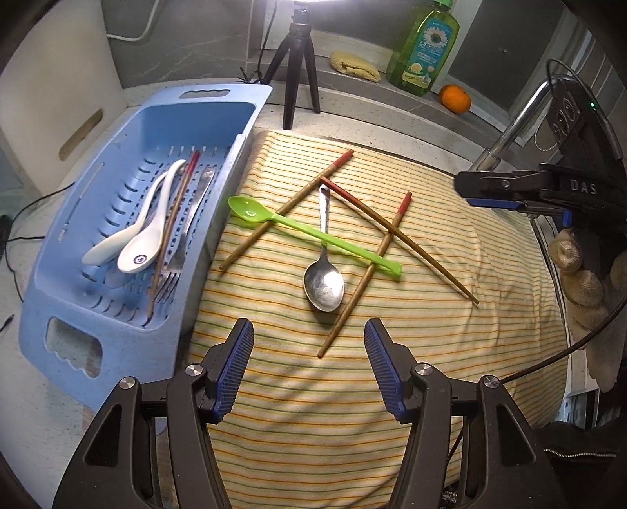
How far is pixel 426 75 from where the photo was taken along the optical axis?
0.33 m

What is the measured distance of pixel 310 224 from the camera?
0.759 ft

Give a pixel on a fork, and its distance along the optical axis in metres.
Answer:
(172, 274), 0.205 metres

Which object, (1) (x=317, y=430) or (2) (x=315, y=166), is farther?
(2) (x=315, y=166)

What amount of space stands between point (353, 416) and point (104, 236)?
0.32 meters

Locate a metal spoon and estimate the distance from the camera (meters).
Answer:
[325, 283], 0.199 meters

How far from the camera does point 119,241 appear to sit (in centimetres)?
18.4

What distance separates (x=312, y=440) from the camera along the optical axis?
0.14 metres

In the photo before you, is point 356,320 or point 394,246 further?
point 394,246

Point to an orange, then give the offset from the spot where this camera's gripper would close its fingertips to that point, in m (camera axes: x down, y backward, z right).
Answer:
(454,99), offset (-0.375, -0.225, 0.308)

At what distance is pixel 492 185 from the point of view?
0.12m

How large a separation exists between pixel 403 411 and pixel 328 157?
28.6 cm

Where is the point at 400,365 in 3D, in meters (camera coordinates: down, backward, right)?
(0.040, -0.080, 0.034)

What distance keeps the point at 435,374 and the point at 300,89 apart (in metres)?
0.47

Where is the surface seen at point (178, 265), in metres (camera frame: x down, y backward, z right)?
(0.005, -0.209, -0.127)

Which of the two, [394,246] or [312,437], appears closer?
[312,437]

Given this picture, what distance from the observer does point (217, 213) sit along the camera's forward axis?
0.612 feet

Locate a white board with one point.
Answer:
[58, 86]

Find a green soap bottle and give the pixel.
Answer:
[424, 51]

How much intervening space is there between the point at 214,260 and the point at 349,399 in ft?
0.52

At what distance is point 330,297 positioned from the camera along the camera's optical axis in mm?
190

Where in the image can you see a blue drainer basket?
(35, 274)

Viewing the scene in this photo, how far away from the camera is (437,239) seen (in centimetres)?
25.6
